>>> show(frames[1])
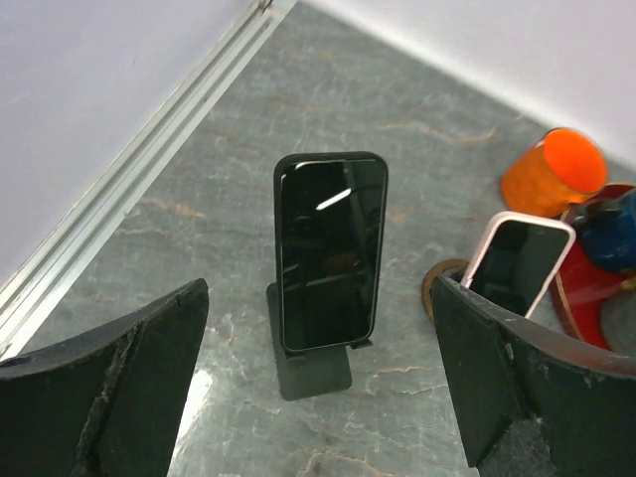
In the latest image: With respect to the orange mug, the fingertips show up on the left side of the frame.
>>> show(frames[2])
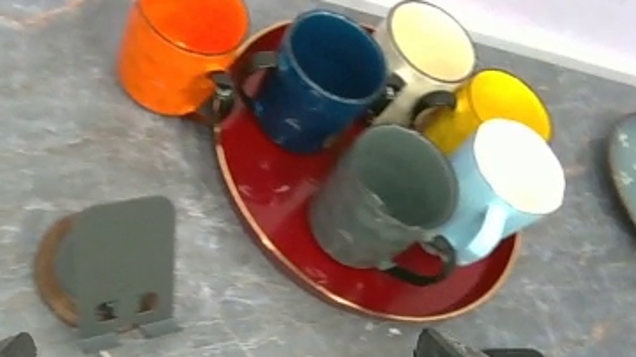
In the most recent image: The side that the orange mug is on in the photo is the left.
